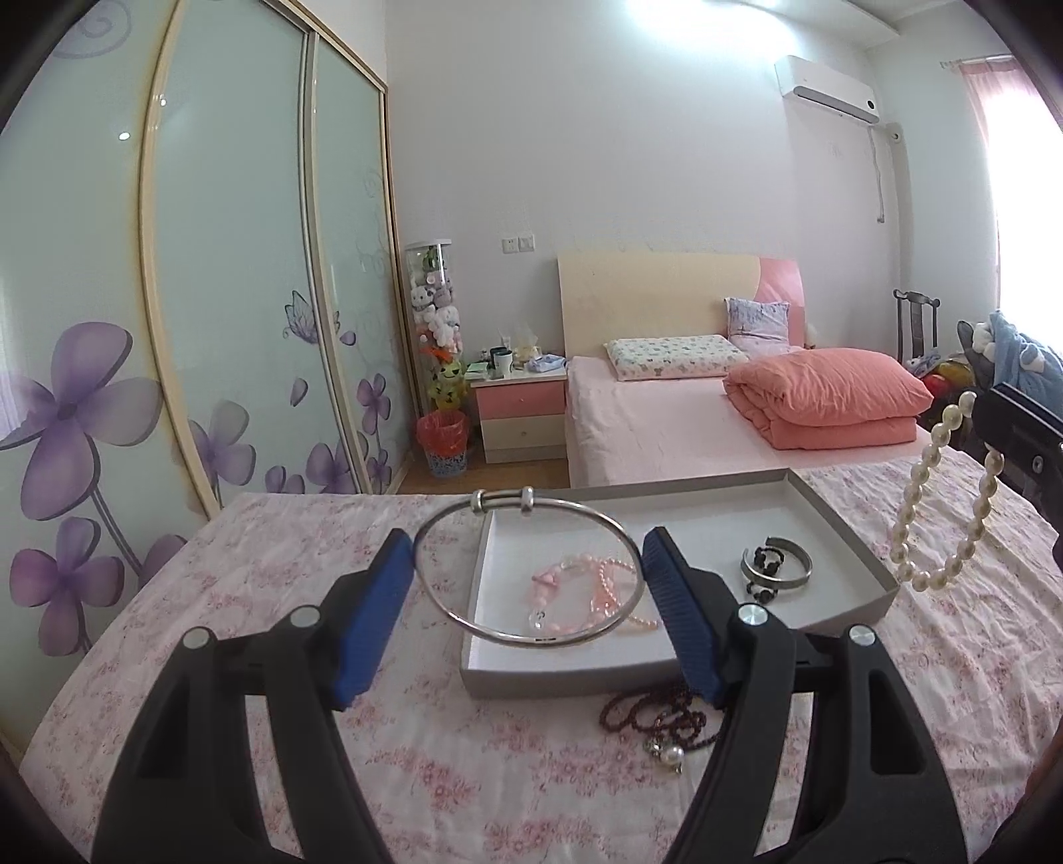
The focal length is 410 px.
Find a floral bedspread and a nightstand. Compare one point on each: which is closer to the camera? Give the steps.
Floral bedspread: at (459, 778), depth ~ 16.6 cm
Nightstand: at (522, 409), depth ~ 198.9 cm
Compare the depths: 16.6 < 198.9
Closer to the camera: floral bedspread
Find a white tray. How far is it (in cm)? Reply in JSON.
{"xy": [714, 517], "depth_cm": 37.0}
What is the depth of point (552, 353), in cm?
223.0
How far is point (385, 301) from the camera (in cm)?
192.3
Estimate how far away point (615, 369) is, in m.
1.834
